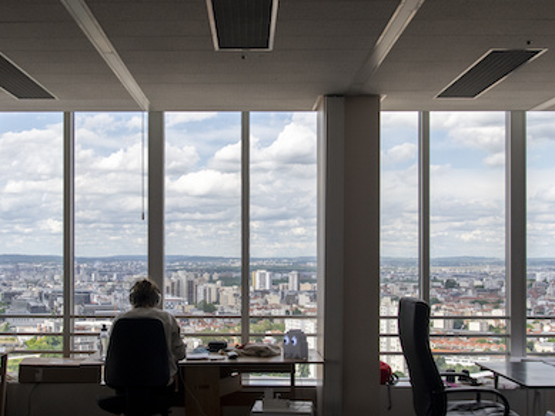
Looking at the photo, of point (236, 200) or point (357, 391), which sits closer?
point (357, 391)

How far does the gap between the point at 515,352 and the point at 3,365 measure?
14.9 ft

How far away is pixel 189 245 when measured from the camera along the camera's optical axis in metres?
6.02

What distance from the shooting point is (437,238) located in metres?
6.13

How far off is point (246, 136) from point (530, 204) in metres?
2.72

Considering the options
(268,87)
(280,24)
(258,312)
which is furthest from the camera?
(258,312)

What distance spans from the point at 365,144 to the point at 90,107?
93.6 inches

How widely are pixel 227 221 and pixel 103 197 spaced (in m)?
1.21

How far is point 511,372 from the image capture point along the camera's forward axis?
14.2ft

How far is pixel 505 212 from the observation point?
6242 mm

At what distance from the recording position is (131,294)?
4704mm

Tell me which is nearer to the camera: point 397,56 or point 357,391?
point 397,56

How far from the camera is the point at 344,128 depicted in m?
5.26

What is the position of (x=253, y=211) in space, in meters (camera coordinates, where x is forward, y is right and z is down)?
(6.10, -0.24, 0.04)

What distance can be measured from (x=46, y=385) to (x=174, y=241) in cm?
173

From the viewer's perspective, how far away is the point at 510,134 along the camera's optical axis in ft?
20.6

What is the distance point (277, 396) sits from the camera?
525 cm

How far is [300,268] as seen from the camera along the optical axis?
6.06m

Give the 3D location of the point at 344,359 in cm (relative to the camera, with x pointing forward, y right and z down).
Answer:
(512, 53, 121)

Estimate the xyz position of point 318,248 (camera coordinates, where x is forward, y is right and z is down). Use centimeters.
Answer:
(566, 35, 36)

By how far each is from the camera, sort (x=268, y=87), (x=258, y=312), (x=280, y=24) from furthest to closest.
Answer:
(x=258, y=312), (x=268, y=87), (x=280, y=24)

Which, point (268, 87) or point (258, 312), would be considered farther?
point (258, 312)

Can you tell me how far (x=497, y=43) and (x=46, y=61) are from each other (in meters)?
2.82
